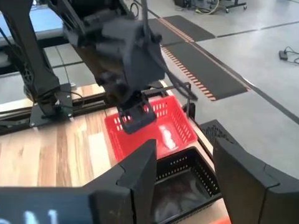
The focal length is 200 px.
Where along the depth axis is the black basket at (181, 174), counting from the camera (meters)? Answer in JSON. -> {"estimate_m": 0.436}
For alignment with the black basket at (181, 174), how much vertical motion in the tool frame does the gripper need (meters)? Answer in JSON. Count up as positive. -> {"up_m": -0.223}
